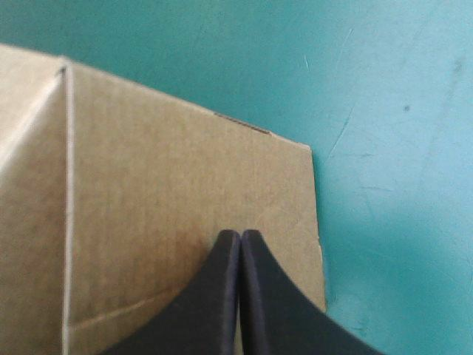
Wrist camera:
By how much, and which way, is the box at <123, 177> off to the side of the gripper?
left: 30 mm
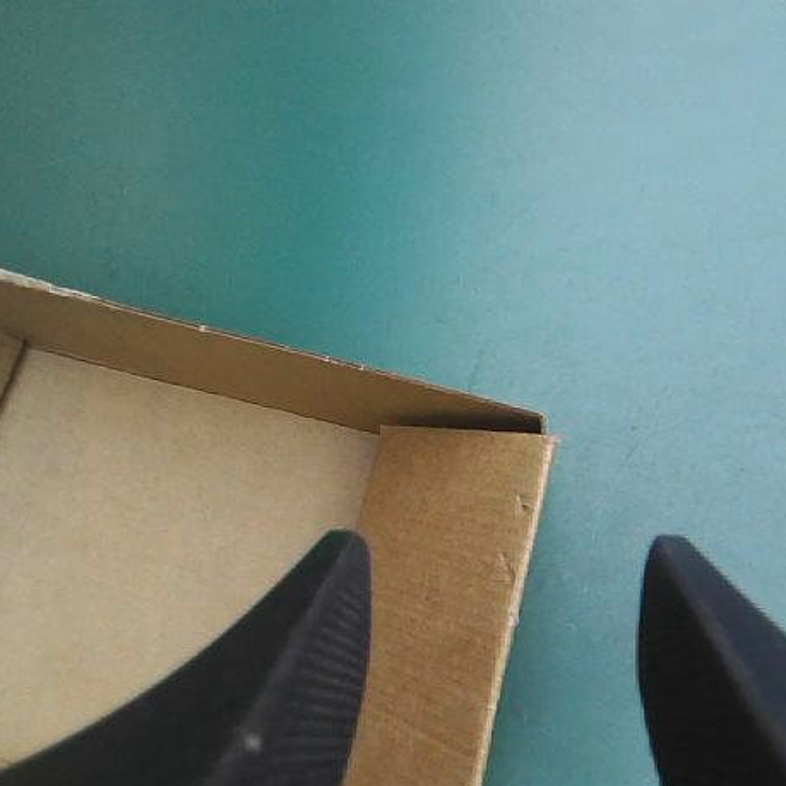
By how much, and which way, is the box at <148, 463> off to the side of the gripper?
left: 159 mm
